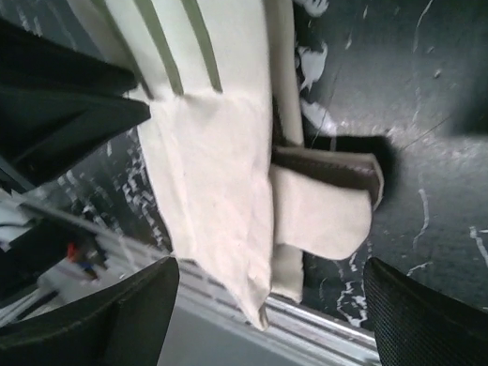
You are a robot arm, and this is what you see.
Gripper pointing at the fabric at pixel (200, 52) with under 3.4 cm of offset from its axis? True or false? false
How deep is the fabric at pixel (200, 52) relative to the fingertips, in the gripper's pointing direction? 10.1 cm
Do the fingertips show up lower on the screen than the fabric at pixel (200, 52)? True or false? true
